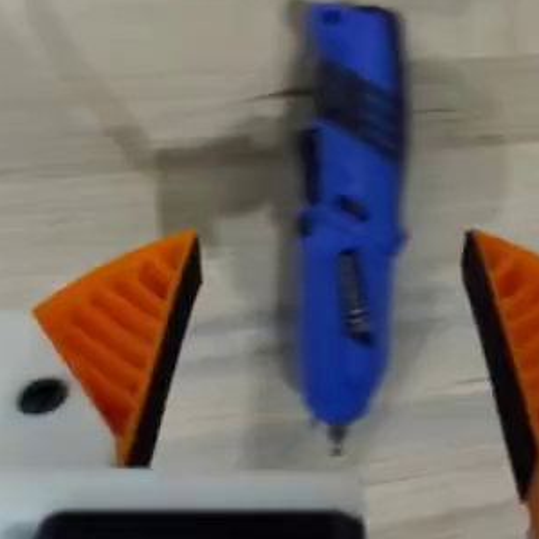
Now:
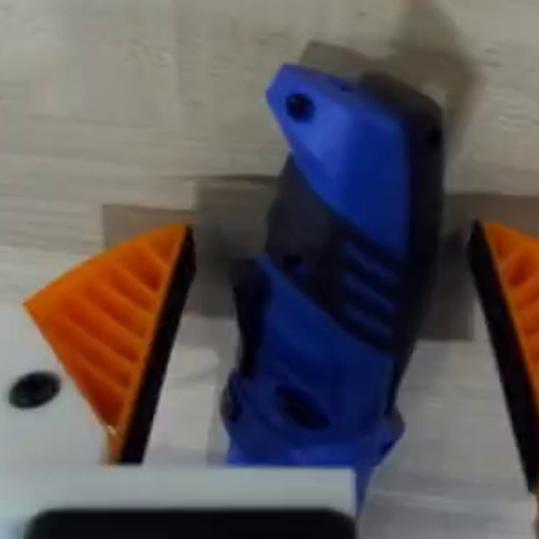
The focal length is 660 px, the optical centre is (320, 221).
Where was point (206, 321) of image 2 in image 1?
[267, 198]
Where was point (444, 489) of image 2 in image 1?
[439, 292]
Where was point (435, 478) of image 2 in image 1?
[432, 285]
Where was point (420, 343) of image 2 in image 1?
[403, 183]
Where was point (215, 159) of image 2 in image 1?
[259, 81]
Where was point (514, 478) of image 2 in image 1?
hidden
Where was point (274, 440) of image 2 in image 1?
[340, 232]
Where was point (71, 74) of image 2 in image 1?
[165, 42]
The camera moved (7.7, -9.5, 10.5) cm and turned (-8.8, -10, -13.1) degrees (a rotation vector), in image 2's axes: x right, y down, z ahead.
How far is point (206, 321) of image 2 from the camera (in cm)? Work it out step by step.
In image 1: (267, 198)
Lens distortion: small
Without the rotation = (267, 198) rotated by (8.8, 10, 13.1) degrees = (400, 97)
Parallax in y = 97 - 321 = -224 px
Pixels from centre = 97 - 221 = -124 px
Depth = (focal length · move down - pixels from centre · move ahead) / parallax = (660 · (-9.5) - (-124) · 10.5) / (-224) = (-6270 - (-1302)) / (-224) = -4968 / (-224) = 22.2 cm
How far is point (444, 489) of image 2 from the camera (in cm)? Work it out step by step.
In image 1: (439, 292)
Lens distortion: small
Without the rotation = (439, 292) rotated by (8.8, 10, 13.1) degrees = (552, 231)
Parallax in y = 231 - 489 = -258 px
Pixels from centre = 231 - 221 = 10 px
Depth = (focal length · move down - pixels from centre · move ahead) / parallax = (660 · (-9.5) - 10 · 10.5) / (-258) = (-6270 - 105) / (-258) = -6375 / (-258) = 24.7 cm
